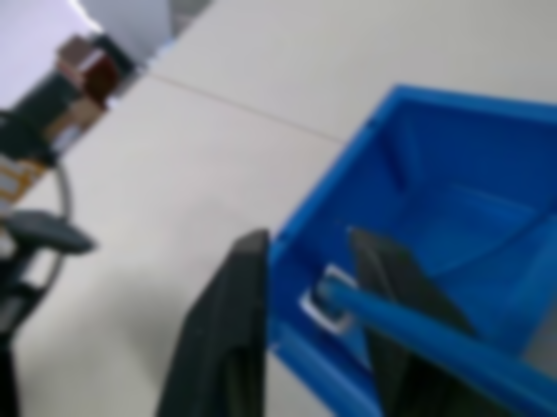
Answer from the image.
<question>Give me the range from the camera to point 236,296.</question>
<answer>0.068 meters.</answer>
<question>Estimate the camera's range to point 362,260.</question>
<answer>Estimated at 0.082 meters.</answer>
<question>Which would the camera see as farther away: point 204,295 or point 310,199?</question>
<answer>Point 310,199 is farther.</answer>
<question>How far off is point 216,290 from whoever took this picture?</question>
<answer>That's 0.071 meters.</answer>
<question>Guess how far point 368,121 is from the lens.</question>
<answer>About 0.210 meters from the camera.</answer>
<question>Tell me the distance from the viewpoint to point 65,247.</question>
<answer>I'd say 0.204 meters.</answer>
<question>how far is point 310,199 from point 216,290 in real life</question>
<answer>Just about 0.134 meters.</answer>
